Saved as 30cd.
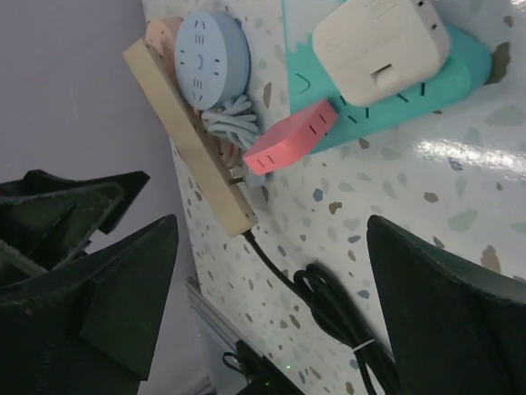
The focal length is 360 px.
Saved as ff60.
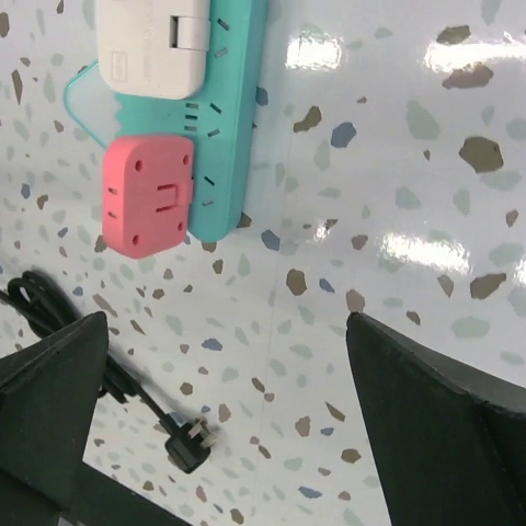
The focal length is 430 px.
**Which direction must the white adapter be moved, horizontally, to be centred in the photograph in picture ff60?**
Right

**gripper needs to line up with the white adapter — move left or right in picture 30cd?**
Right

